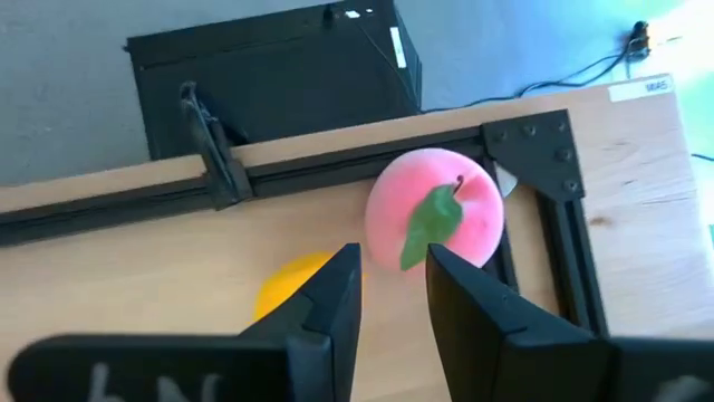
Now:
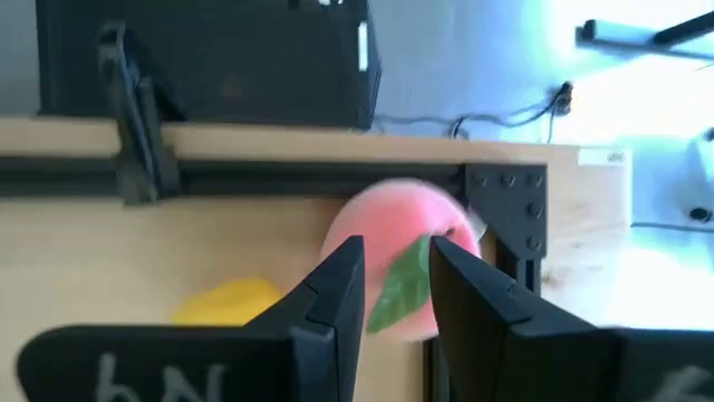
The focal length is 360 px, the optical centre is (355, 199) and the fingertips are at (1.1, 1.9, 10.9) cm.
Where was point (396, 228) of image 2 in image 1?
[413, 189]
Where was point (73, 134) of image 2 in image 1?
[173, 167]
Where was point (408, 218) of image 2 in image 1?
[423, 178]
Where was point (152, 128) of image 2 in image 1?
[223, 150]
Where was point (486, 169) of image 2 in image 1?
[504, 124]
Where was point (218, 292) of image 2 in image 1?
[286, 266]
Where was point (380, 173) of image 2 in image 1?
[407, 149]
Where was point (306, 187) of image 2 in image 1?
[349, 172]
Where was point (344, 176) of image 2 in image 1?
[378, 158]
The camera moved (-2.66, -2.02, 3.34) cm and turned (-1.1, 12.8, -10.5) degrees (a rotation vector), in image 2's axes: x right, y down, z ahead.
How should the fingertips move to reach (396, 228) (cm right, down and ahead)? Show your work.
In image 1: (413, 189)
Lens distortion: small
Without the rotation = (413, 189) rotated by (1.1, -12.8, 10.5) degrees = (334, 186)
Parallax in x = 334 - 396 = -62 px
Pixels from centre = 334 - 355 = -21 px
Depth = (focal length × move right - pixels from centre × move ahead) / parallax = (360 × (-2.66) - (-21) × 3.34) / (-62) = (-957.6 - (-70.14)) / (-62) = -887.46 / (-62) = 14.3 cm
Right of the camera = (x - centre x) × depth / focal length = (396 - 355) × 14.3 / 360 = 1.6 cm
Down from the camera = (y - centre y) × depth / focal length = (228 - 199) × 14.3 / 360 = 1.2 cm
From the fingertips = (right, down, depth) - fingertips = (1.6, 1.2, 14.3) - (1.1, 1.9, 10.9) = (0.5, -0.7, 3.4) cm
Between the fingers? no
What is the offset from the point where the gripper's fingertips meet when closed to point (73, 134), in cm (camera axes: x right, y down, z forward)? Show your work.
In image 1: (173, 167)
Lens distortion: small
Without the rotation = (173, 167) rotated by (1.1, -12.8, 10.5) degrees = (68, 108)
Parallax in y = 108 - 134 = -26 px
Pixels from centre = 108 - 199 = -91 px
Depth = (focal length × move down - pixels from centre × move ahead) / parallax = (360 × (-2.02) - (-91) × 3.34) / (-26) = (-727.2 - (-303.94)) / (-26) = -423.26 / (-26) = 16.3 cm
Right of the camera ≈ -13.0 cm
Down from the camera ≈ -3.0 cm
From the fingertips = (right, down, depth) - fingertips = (-13.0, -3.0, 16.3) - (1.1, 1.9, 10.9) = (-14.1, -4.9, 5.4) cm
Between the fingers? no
